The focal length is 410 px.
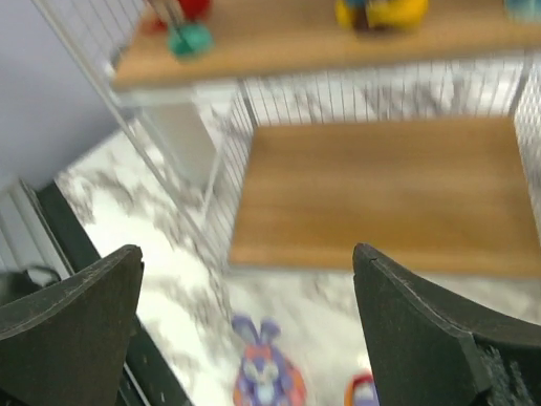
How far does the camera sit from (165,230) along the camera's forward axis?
18.83 inches

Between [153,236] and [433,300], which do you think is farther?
[153,236]

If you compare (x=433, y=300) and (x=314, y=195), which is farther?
(x=314, y=195)

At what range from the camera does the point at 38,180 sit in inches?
22.94

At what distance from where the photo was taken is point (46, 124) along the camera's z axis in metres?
0.54

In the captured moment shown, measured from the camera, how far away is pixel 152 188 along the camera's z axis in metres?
0.52

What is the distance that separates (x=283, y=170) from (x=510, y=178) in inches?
9.06

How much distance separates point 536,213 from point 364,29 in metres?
0.29

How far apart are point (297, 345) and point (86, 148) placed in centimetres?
42.8

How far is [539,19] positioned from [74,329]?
218mm

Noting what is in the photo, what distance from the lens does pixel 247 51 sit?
219 millimetres

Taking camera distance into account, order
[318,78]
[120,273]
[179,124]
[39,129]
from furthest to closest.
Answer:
[39,129]
[179,124]
[318,78]
[120,273]

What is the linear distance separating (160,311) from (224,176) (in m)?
0.17

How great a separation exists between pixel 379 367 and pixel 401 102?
0.44m

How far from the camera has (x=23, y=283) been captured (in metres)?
0.33

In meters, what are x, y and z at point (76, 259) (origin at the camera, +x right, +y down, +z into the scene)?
(-0.235, 0.068, 0.491)

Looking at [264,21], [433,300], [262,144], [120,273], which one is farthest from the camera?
[262,144]

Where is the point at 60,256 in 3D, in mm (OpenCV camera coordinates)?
(-256, 65, 494)

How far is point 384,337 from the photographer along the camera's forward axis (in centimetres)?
11.2

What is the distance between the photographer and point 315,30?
21.5 cm

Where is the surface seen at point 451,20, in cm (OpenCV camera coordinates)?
(8.6, -8.7, 19.5)

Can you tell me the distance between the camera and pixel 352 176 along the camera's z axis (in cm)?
44.6

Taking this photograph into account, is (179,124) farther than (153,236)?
No
